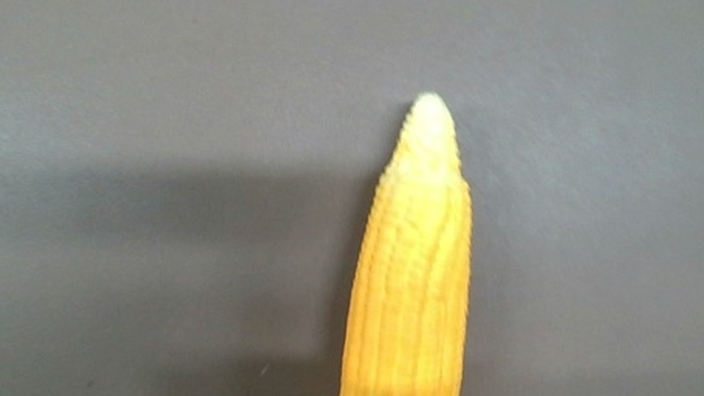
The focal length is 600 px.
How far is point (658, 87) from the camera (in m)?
0.24
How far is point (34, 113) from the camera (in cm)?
24.8
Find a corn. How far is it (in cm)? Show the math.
Pixel: (407, 314)
Endpoints: (343, 348), (462, 360)
Size in pixels = √((462 − 343)² + (360 − 348)²) = 120 px
Physical size ≈ 4.4 cm
Distance from the camera = focal length × physical size ÷ size in pixels = 600 × 4.4 ÷ 120 = 22.0 cm
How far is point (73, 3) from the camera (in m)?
0.24
